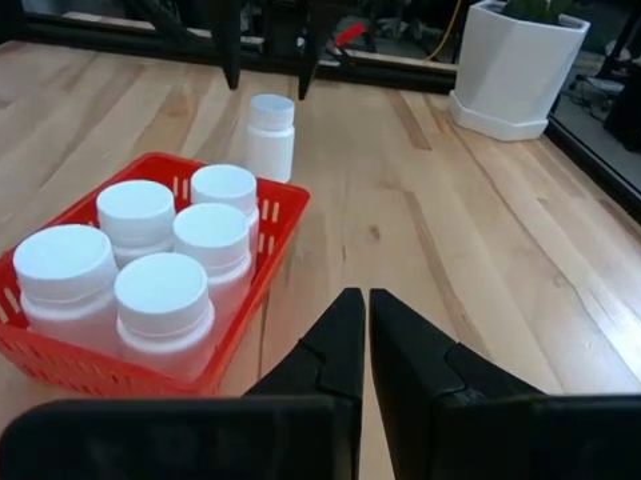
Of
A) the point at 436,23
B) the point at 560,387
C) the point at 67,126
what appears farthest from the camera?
the point at 436,23

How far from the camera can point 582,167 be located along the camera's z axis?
1.651 ft

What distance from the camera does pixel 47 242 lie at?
18.8 centimetres

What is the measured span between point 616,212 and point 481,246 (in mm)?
189

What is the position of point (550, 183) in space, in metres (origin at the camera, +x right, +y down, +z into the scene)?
(0.252, -0.062, 0.463)

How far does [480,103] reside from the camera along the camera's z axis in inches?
20.96

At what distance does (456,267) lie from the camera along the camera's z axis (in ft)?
1.077

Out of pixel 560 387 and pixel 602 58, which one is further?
pixel 602 58

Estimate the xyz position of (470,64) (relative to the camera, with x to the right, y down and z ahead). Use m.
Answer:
(0.187, -0.218, 0.529)

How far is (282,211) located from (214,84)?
0.356 meters

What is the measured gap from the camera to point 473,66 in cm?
52.3

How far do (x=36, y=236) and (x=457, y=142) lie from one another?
0.453m

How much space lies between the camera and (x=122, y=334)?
0.175 meters

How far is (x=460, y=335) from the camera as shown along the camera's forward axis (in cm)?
27.4

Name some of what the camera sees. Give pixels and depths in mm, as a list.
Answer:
- basket [27,336]: 173 mm
- hexagonal pot [517,60]: 481 mm

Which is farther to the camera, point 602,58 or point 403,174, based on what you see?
point 602,58

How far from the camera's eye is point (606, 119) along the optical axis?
3.126m

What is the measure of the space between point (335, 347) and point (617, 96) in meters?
3.809
